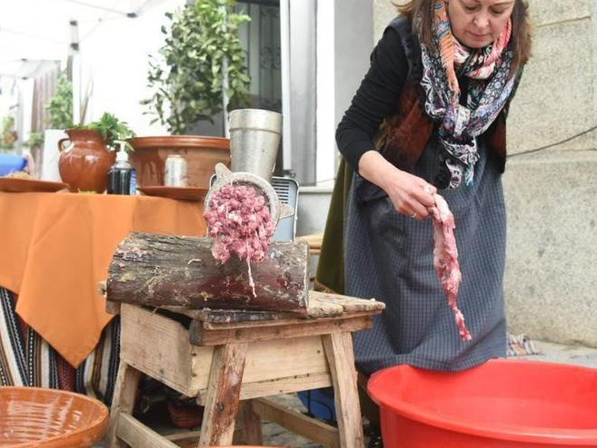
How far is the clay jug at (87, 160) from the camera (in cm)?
312.5
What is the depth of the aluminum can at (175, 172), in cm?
291.6
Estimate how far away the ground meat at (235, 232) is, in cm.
161.2
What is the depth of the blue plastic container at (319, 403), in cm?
257.6
